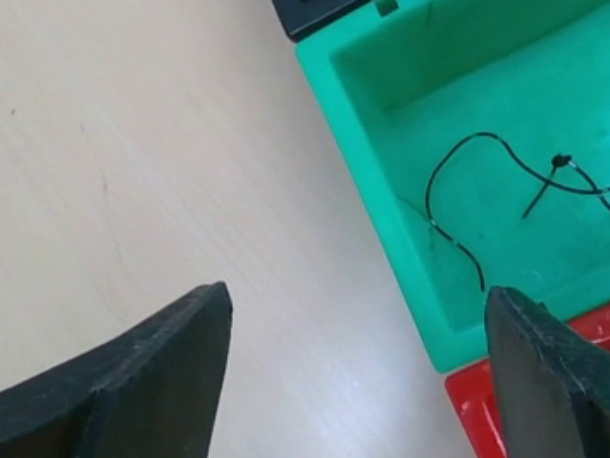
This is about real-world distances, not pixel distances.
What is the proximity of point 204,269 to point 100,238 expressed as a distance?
0.190ft

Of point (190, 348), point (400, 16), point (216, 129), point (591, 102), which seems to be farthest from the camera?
point (216, 129)

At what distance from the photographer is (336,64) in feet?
0.755

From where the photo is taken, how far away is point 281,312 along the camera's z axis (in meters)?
0.304

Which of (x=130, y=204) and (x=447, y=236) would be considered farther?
(x=130, y=204)

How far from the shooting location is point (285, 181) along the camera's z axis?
12.21 inches

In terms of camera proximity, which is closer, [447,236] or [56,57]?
[447,236]

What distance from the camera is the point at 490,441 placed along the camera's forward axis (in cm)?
19.5

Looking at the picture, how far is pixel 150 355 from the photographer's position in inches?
4.21

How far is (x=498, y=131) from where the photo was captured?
0.276 metres

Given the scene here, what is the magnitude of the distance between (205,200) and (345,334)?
9.2 centimetres

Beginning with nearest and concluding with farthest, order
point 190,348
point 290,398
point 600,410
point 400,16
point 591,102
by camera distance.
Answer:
point 600,410 → point 190,348 → point 400,16 → point 591,102 → point 290,398

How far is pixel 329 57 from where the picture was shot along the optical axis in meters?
0.225

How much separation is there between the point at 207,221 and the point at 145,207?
34 millimetres

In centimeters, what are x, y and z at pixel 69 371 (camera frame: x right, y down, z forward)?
(-3.3, 2.0, 10.1)

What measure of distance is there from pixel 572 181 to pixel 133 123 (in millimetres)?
209

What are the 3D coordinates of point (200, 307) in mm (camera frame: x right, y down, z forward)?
(-20, 15, 134)

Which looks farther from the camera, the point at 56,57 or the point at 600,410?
the point at 56,57

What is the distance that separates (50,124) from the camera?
357 mm

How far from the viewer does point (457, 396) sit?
0.198 meters

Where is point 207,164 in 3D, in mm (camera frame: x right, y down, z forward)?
(-45, -30, 324)

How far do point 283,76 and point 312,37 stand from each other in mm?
89

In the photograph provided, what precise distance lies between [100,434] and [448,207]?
21.3 centimetres
